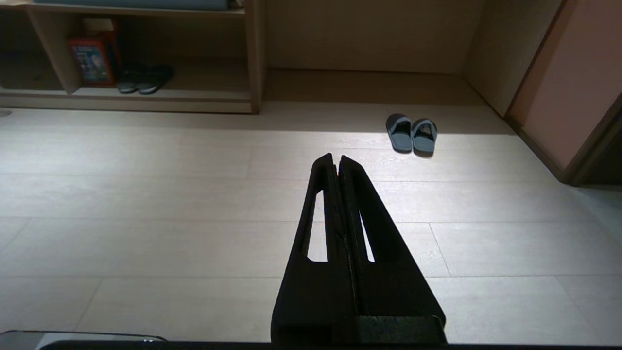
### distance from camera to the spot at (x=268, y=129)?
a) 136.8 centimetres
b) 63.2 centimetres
a

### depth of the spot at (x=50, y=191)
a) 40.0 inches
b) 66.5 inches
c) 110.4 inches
a

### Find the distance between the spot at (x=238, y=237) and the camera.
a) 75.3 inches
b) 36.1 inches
b

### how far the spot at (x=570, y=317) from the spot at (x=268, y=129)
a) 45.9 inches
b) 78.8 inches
a

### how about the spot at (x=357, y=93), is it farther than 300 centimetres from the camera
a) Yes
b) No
b

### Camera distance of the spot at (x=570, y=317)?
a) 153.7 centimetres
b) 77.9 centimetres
b

